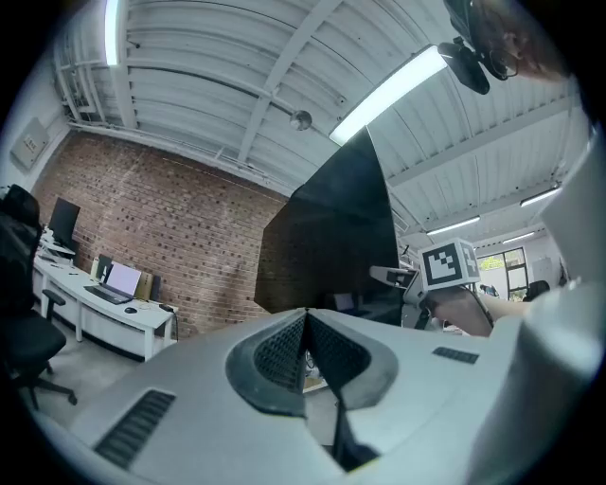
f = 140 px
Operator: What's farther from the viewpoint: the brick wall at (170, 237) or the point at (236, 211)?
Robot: point at (236, 211)
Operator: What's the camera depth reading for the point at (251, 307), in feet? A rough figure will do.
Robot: 5
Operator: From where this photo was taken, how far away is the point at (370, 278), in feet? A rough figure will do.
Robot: 1
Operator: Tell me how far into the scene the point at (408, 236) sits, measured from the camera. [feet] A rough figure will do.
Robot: 11
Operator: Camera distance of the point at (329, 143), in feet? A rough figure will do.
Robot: 5
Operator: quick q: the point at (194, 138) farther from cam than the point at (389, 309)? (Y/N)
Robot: Y.
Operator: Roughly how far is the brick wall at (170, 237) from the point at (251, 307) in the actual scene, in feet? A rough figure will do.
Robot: 4
